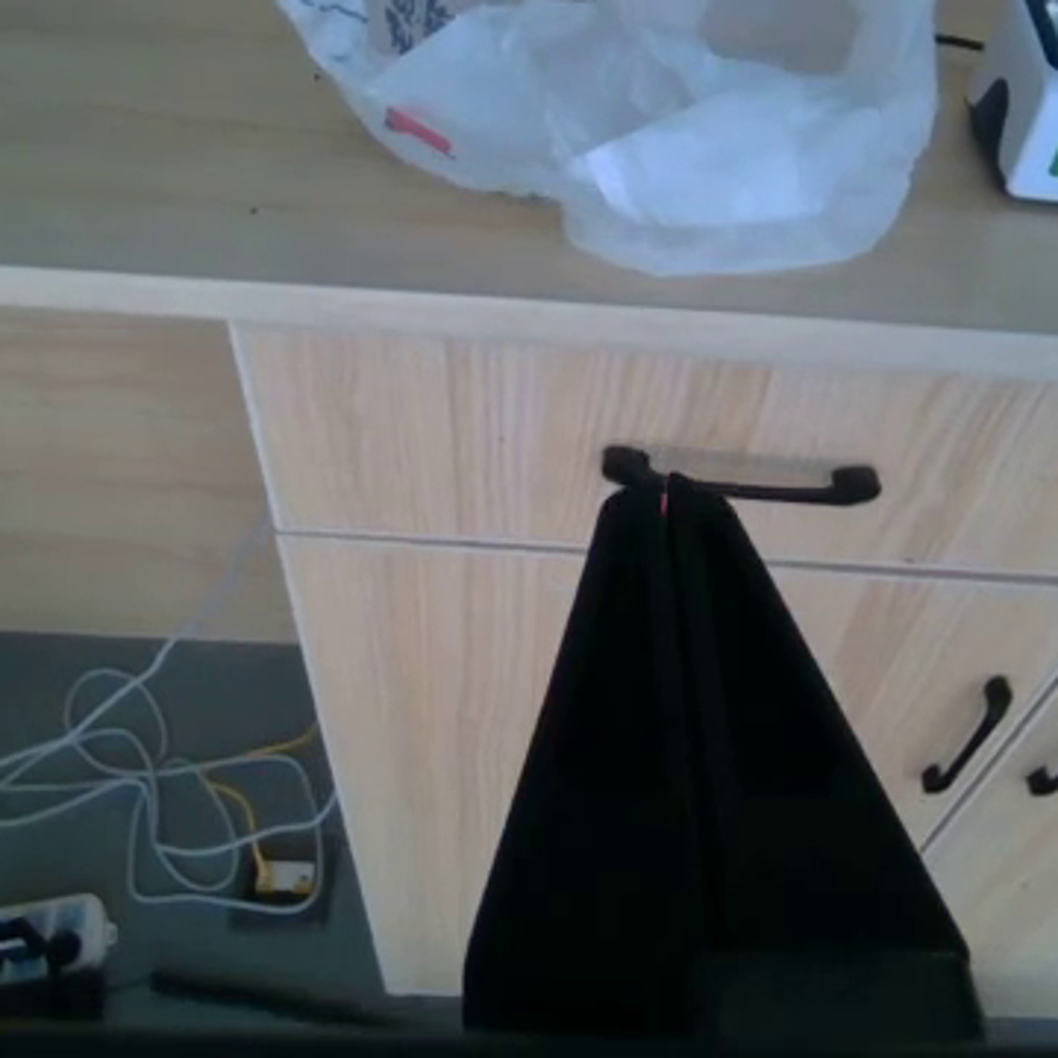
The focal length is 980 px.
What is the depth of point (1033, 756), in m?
0.641
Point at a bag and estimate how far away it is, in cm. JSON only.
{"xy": [627, 107], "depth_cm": 29.8}
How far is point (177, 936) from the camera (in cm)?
111.2
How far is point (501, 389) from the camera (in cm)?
41.6
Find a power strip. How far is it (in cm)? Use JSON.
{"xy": [7, 947], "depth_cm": 104.2}
